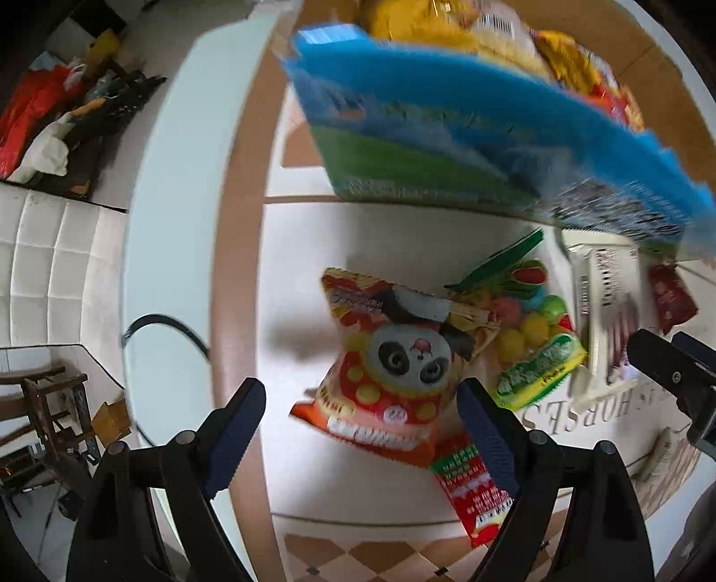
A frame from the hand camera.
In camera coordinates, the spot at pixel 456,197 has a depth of 12.9 centimeters.
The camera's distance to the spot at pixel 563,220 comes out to 12.9 centimeters.
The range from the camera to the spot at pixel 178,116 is 14.8 centimeters.
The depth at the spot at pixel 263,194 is 14.8 centimeters.
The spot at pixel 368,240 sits 14.3 centimeters from the camera.
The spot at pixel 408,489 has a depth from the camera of 14.1 centimeters.
